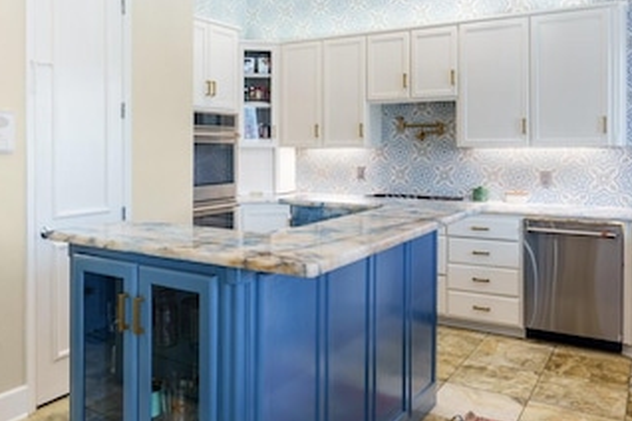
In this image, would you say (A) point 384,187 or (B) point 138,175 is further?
(A) point 384,187

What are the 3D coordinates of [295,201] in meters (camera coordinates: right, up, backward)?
(-0.20, 0.09, -5.26)

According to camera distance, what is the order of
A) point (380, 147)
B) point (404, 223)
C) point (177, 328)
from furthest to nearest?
point (380, 147) → point (404, 223) → point (177, 328)

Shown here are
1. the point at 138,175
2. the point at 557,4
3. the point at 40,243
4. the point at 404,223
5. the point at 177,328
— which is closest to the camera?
the point at 177,328

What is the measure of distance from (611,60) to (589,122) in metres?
0.45

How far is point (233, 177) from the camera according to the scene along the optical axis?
15.7 ft

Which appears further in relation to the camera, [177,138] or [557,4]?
[557,4]

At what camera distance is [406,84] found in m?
4.94

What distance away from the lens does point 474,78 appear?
15.3ft

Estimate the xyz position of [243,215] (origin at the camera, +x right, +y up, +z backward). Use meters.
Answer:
(-0.64, -0.03, -5.18)

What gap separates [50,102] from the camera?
2.97 metres

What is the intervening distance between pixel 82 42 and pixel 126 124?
1.78 feet

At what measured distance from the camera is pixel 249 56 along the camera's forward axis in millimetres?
5483

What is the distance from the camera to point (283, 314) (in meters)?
1.89

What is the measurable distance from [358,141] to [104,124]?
2.50 m

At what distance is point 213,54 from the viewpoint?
492 cm

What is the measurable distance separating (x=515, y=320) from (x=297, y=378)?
113 inches

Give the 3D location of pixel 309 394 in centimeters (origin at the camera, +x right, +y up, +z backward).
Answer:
(-3, -60, -206)

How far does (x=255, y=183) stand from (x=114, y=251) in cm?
372

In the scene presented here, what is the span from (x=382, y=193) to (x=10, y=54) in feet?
11.2

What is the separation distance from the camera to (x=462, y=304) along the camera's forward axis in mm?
4639

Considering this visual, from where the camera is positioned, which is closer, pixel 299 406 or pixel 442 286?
pixel 299 406

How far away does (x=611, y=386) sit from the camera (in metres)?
3.65
